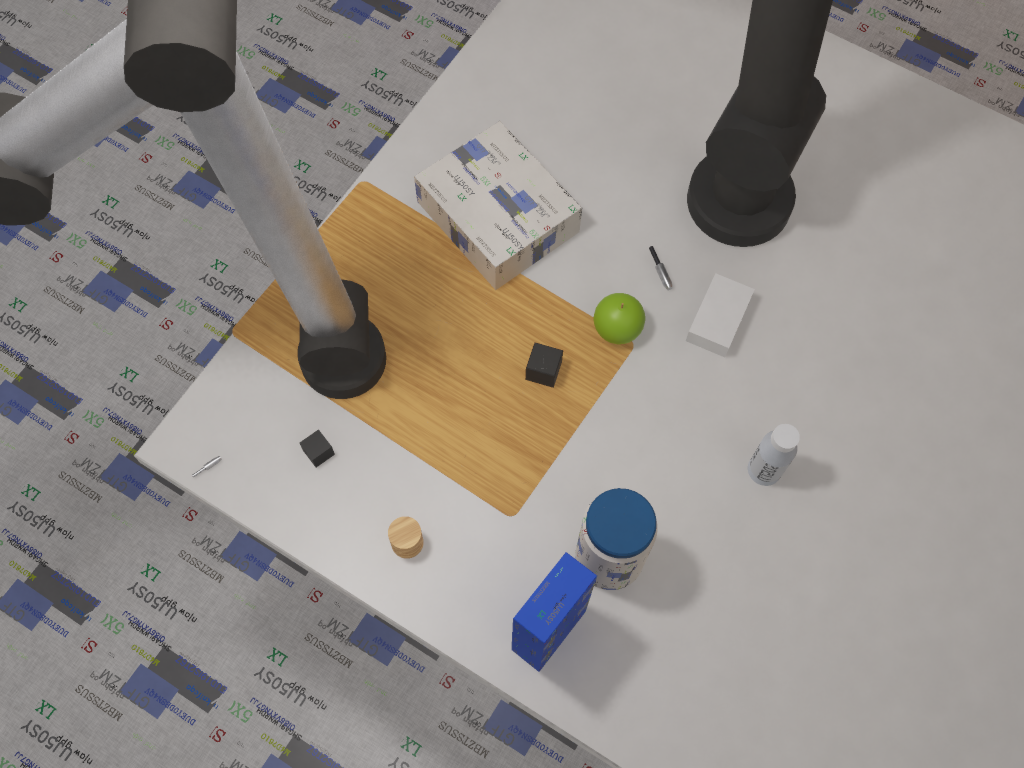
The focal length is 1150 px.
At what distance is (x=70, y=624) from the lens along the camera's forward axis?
222.7 centimetres

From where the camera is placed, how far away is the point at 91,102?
925mm

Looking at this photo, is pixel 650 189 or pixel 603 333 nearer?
pixel 603 333

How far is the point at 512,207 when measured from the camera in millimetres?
1479

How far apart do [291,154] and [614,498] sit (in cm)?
168.9

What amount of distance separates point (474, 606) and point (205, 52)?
0.727 meters

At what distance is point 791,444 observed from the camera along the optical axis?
4.255 feet

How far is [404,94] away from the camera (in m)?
2.731

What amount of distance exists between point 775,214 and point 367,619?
1178mm

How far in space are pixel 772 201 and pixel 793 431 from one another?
367 mm

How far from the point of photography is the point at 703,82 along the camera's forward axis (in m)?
1.637

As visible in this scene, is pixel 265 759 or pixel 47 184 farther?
pixel 265 759

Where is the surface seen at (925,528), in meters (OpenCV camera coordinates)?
(0.497, 0.174, 1.380)

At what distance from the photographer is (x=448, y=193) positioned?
1486 mm

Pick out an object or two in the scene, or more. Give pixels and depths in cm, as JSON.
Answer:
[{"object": "block", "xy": [544, 365], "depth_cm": 141.8}]

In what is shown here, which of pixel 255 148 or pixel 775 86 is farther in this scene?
pixel 775 86

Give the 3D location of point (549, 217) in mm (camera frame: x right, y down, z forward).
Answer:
(48, -214, 1473)

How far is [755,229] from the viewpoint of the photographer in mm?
1502
